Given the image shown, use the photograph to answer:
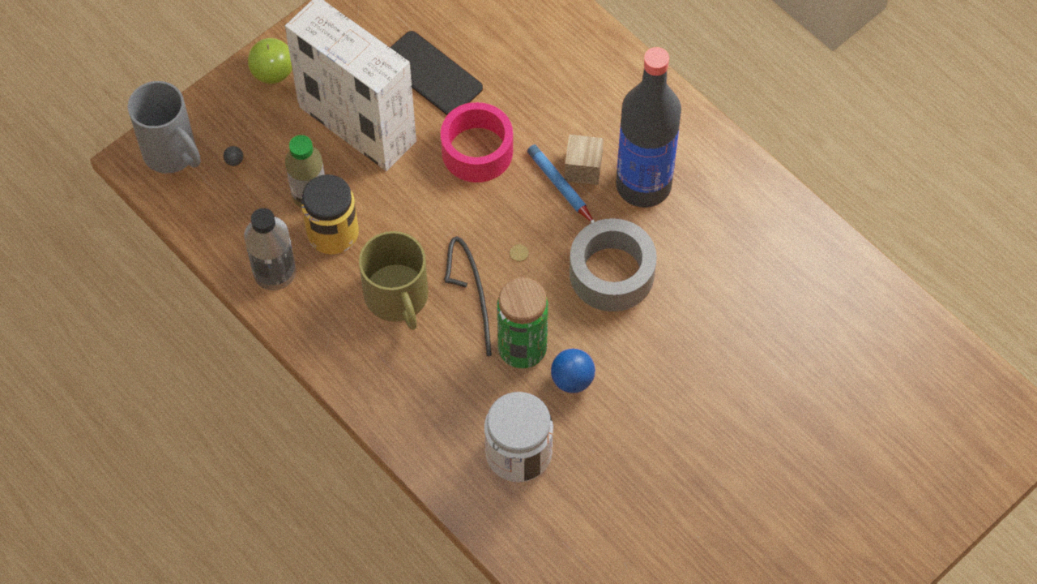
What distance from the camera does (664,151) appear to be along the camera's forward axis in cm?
266.3

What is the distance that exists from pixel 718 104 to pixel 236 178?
1.27 metres

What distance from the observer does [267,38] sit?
2.85 m

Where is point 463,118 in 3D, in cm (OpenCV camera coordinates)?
(-7.5, -23.5, 280.8)

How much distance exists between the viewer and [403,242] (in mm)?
2679

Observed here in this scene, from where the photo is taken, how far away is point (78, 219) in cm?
370.2

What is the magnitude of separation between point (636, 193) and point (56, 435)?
126.0cm

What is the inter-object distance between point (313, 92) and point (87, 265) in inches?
40.43

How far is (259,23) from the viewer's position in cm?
389.6

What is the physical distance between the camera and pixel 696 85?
12.568 feet

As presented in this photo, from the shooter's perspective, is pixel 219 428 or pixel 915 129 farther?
pixel 915 129

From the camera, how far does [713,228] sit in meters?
2.77

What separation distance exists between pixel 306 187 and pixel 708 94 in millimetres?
1322

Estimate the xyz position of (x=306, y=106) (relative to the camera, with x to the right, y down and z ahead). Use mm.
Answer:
(-289, -253, 2836)

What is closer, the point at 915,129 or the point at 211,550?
the point at 211,550

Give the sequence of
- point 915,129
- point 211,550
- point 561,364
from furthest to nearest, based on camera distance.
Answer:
point 915,129 > point 211,550 > point 561,364

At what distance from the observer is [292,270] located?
2.71 m

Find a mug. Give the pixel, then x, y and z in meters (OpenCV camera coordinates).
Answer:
(163, 127), at (-0.464, -0.214, 2.709)
